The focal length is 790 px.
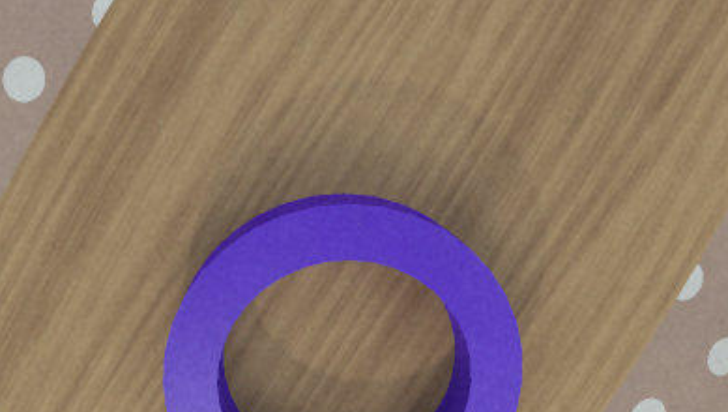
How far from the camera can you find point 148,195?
0.240 m

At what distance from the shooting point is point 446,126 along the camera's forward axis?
24.7 centimetres

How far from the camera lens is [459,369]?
0.820 ft

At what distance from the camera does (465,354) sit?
0.241 m

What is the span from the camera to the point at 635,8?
248 mm
